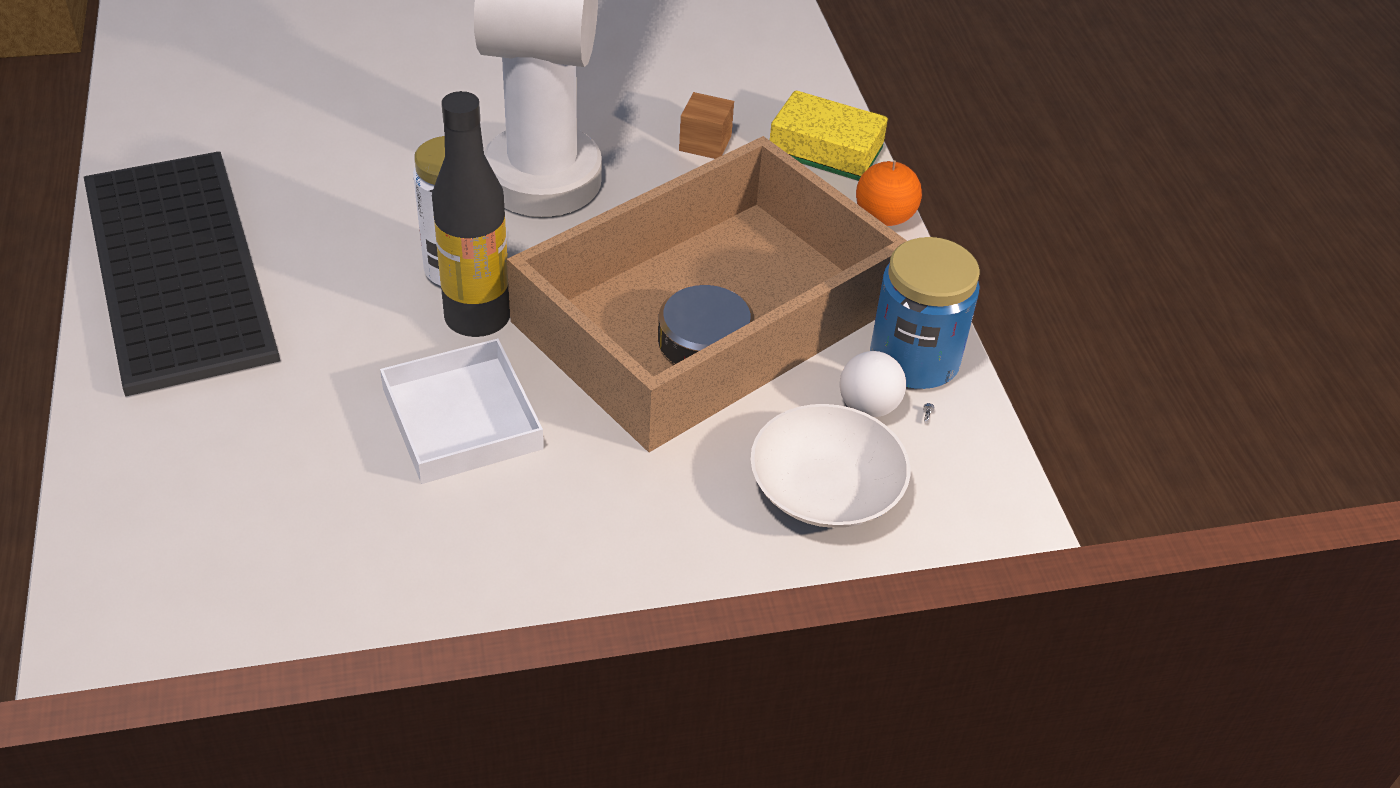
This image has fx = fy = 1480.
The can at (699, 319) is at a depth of one hundred thirty centimetres.
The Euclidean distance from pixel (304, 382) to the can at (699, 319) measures thirty-five centimetres.
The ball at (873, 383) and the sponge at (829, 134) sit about thirty-six centimetres from each other.
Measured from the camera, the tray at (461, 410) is one hundred twenty-six centimetres away.
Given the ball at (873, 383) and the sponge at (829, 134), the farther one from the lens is the sponge.
